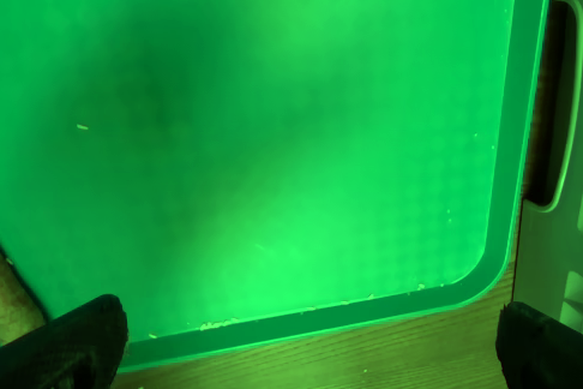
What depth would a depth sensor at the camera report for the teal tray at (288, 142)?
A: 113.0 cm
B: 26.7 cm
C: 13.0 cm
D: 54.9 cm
B
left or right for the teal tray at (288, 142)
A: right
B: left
B
